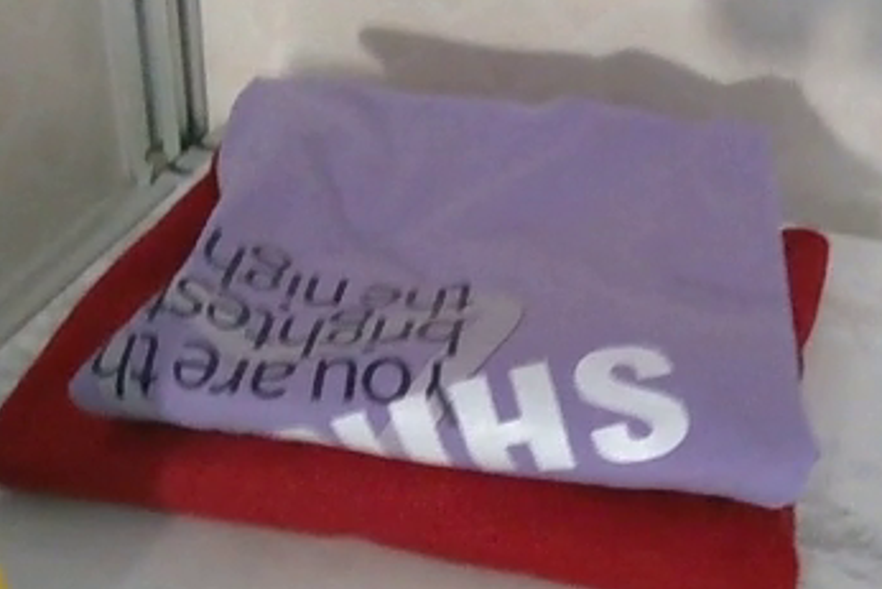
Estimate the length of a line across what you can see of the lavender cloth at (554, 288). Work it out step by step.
Physical size: about 18.3 cm
Opposite edges: (200, 244), (789, 318)
Size in the image = sqrt((789 - 200)^2 + (318 - 244)^2) = 594 px
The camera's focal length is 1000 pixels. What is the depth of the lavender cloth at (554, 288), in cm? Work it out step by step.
Depth = focal length * physical size / size in the image = 1000 * 18.3 / 594 = 30.8 cm
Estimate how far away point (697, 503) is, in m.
0.285
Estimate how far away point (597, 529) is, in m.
0.284
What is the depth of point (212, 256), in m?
0.304
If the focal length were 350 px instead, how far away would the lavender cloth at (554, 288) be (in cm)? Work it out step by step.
Depth = focal length * physical size / size in the image = 350 * 18.3 / 594 = 10.8 cm
